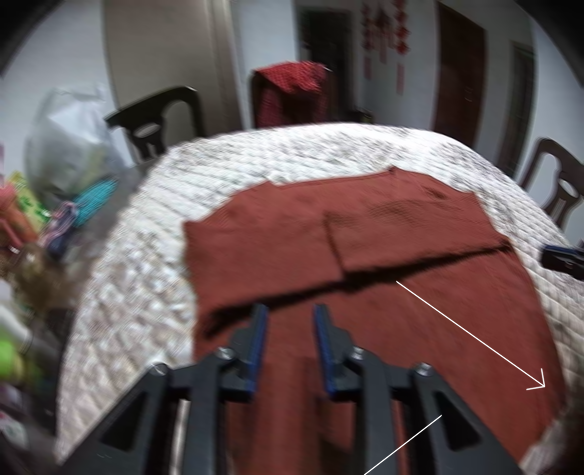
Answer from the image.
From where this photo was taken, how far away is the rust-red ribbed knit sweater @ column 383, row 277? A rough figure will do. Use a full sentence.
The distance between the lens and the rust-red ribbed knit sweater @ column 383, row 277 is 171 mm.
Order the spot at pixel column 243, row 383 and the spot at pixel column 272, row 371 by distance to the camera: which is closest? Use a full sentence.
Between the spot at pixel column 243, row 383 and the spot at pixel column 272, row 371, the lens is nearest to the spot at pixel column 243, row 383.
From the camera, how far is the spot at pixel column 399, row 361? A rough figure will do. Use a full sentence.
The spot at pixel column 399, row 361 sits 121 mm from the camera.
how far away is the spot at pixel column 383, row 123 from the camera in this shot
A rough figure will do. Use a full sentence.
The camera is separated from the spot at pixel column 383, row 123 by 2494 mm.
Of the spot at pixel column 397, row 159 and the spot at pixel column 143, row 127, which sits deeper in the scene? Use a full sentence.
When the spot at pixel column 397, row 159 and the spot at pixel column 143, row 127 are compared by camera distance, the farther is the spot at pixel column 143, row 127.
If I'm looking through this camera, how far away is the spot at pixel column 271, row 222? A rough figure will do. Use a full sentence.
Looking through the camera, the spot at pixel column 271, row 222 is about 225 mm away.
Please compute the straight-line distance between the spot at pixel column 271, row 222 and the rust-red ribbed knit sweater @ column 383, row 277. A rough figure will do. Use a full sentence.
The distance separating the spot at pixel column 271, row 222 and the rust-red ribbed knit sweater @ column 383, row 277 is roughly 120 mm.
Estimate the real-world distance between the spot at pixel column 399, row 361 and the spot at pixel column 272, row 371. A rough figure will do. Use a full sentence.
The direct distance between the spot at pixel column 399, row 361 and the spot at pixel column 272, row 371 works out to 83 mm.
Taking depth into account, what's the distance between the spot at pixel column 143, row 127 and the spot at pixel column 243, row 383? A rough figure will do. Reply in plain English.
Straight-line distance, the spot at pixel column 143, row 127 to the spot at pixel column 243, row 383: 805 mm.
